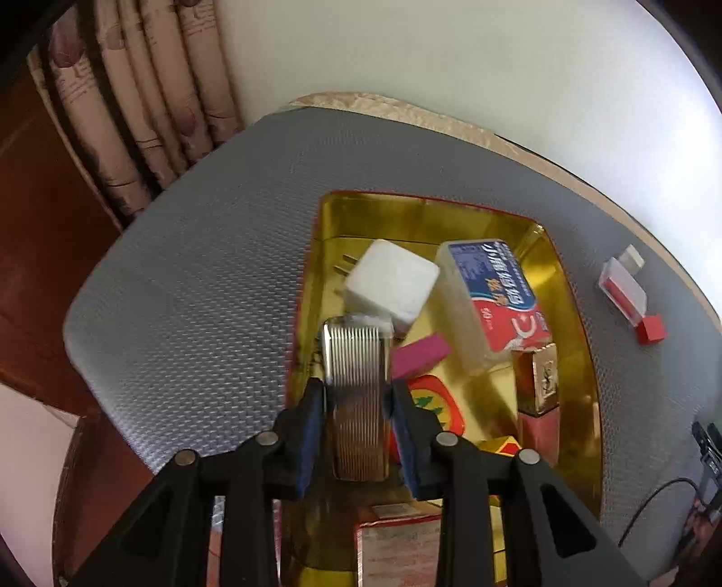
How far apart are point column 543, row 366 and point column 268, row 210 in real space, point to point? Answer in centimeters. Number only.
24.8
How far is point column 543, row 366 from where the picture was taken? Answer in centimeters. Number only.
12.1
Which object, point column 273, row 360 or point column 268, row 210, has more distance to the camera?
point column 268, row 210
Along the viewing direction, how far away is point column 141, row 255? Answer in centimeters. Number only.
21.3
